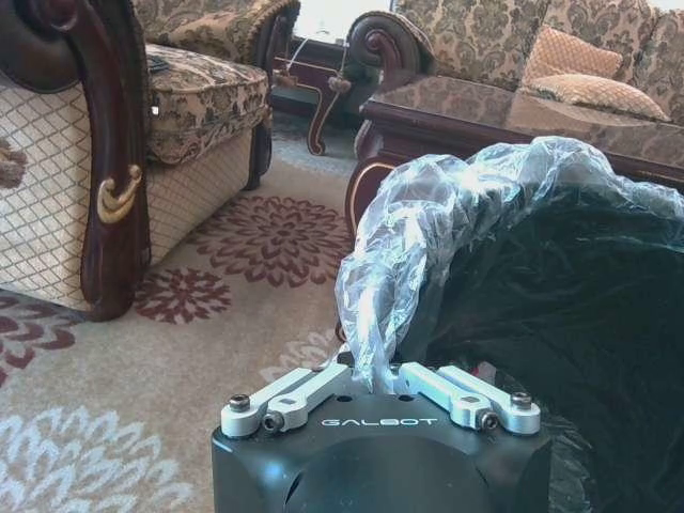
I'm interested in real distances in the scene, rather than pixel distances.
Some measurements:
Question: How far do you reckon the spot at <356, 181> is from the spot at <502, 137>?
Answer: In the real scene, the spot at <356, 181> and the spot at <502, 137> are separated by 9.9 inches, point to point.

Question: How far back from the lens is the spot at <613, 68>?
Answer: The distance from the camera to the spot at <613, 68> is 82.3 inches.

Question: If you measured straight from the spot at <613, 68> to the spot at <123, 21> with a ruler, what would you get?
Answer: Taking depth into account, the spot at <613, 68> and the spot at <123, 21> are 90.5 inches apart.

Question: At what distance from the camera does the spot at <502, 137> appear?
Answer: In this image, the depth of the spot at <502, 137> is roughly 25.5 inches.

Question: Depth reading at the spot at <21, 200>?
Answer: Relative to the camera, the spot at <21, 200> sits at a depth of 27.9 inches.

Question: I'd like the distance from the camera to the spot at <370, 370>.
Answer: From the viewpoint of this photo, the spot at <370, 370> is 6.5 inches away.

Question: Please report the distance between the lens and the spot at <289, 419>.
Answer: The spot at <289, 419> sits 5.0 inches from the camera.

